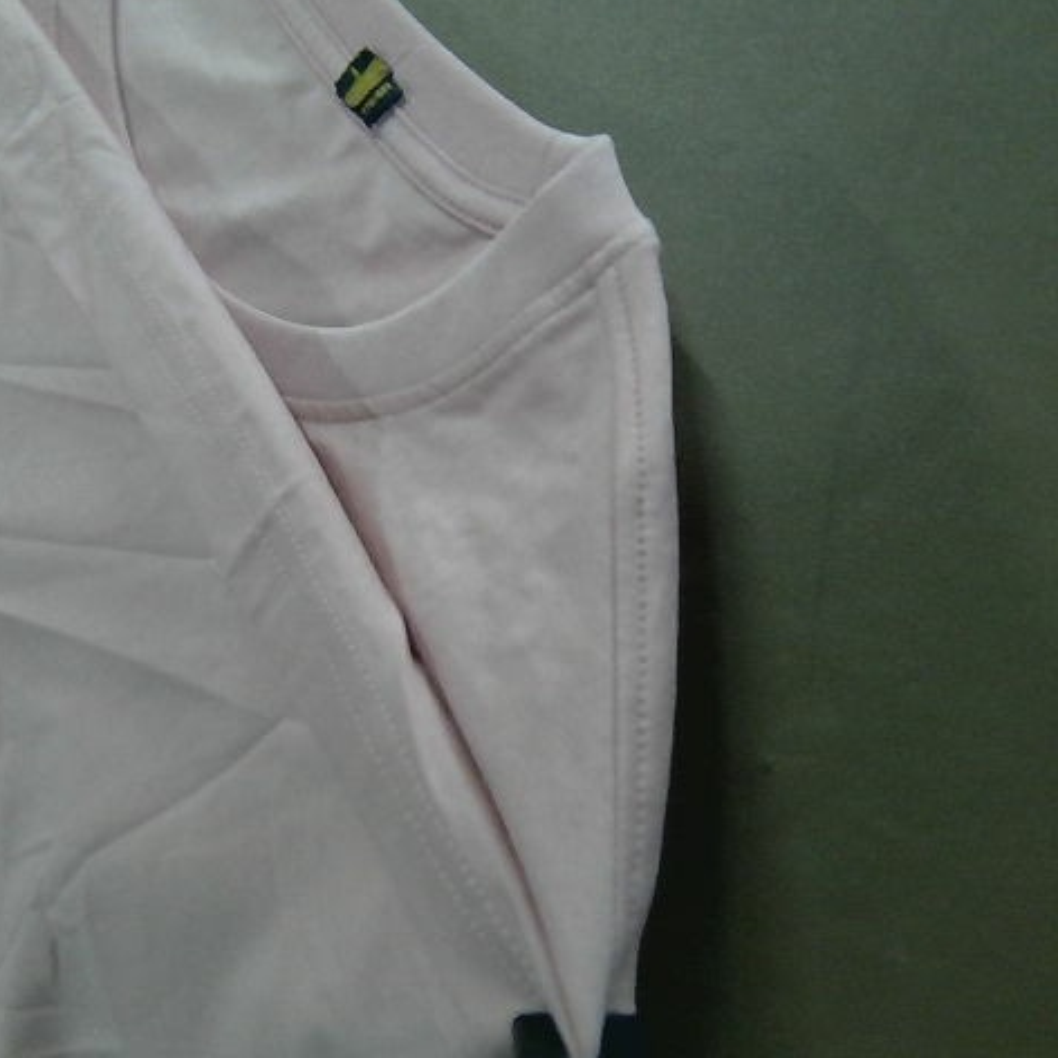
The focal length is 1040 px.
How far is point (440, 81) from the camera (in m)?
0.228
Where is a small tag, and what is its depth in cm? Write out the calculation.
Position in the image: (366, 88)
Edges: (349, 107), (389, 67)
Apparent size = √((389 − 349)² + (107 − 67)²) = 57 px
Actual size ≈ 1.2 cm
Distance from the camera = focal length × actual size ÷ apparent size = 1040 × 1.2 ÷ 57 = 21.9 cm
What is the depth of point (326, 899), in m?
0.219
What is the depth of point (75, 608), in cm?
24.3
